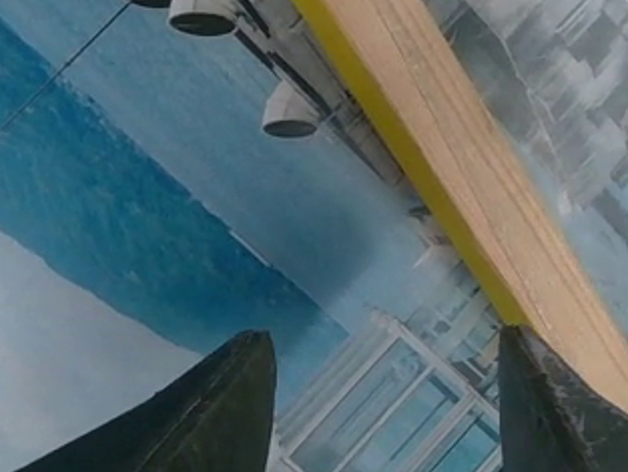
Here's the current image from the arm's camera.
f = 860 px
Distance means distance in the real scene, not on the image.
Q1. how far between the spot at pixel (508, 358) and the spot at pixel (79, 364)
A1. 8.5 cm

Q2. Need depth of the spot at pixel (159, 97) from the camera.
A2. 16.4 cm

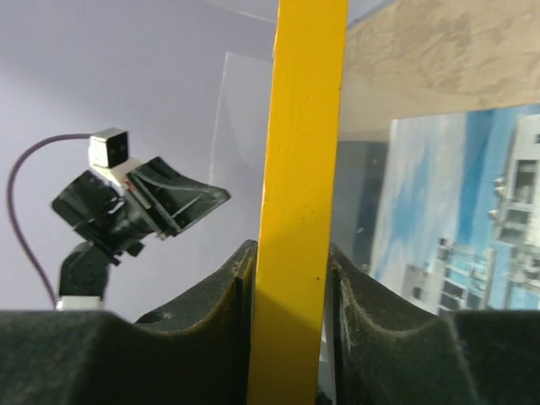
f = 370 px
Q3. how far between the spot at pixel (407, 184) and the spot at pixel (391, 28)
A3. 27.7 cm

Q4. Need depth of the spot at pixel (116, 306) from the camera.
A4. 84.6 cm

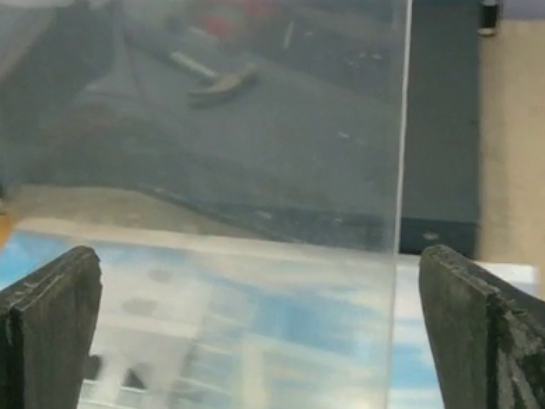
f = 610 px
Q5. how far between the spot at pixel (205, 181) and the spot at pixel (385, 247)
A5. 14.9 cm

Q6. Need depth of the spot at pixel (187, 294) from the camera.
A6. 42.9 cm

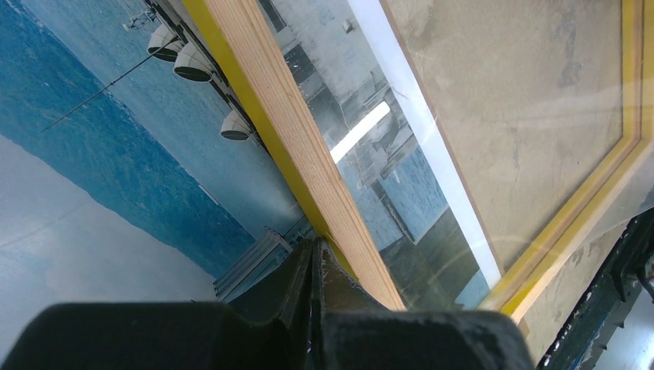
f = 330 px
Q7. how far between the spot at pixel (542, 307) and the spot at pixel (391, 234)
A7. 23.3 cm

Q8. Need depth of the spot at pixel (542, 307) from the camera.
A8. 31.4 cm

